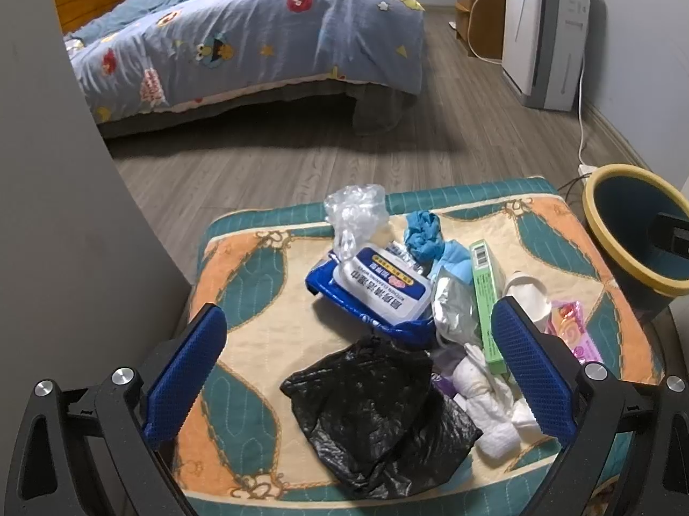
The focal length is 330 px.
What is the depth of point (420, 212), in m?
0.398
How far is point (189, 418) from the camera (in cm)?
24.8
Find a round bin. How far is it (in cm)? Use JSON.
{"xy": [624, 197], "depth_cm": 45.0}
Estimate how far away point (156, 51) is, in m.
0.911
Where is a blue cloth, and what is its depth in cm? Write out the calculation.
Location: (424, 241)
Edges: (404, 240), (441, 233)
Size in pixels = sqrt((441 - 404)**2 + (240 - 233)**2) = 38 px
Physical size ~ 4.5 cm
Distance from the camera = focal length * physical size / size in pixels = 330 * 4.5 / 38 = 39.1 cm
